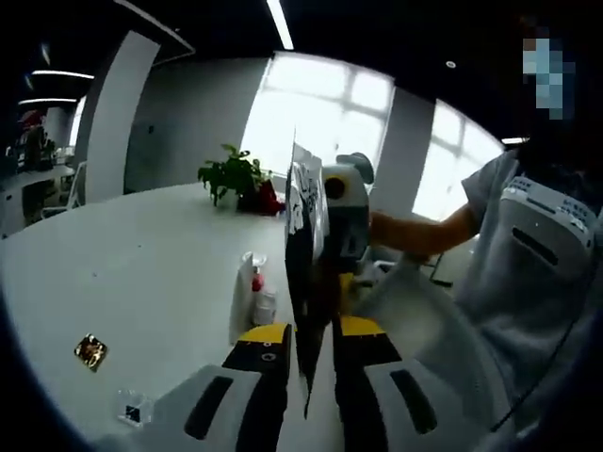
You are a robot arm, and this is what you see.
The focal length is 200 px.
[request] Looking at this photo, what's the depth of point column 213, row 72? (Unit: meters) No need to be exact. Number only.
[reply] 2.1
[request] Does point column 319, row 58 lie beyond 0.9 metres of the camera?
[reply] Yes.
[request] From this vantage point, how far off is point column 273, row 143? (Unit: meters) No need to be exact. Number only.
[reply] 2.4
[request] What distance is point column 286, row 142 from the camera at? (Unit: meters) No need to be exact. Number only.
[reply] 2.4
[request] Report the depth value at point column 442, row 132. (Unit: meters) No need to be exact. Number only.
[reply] 2.1
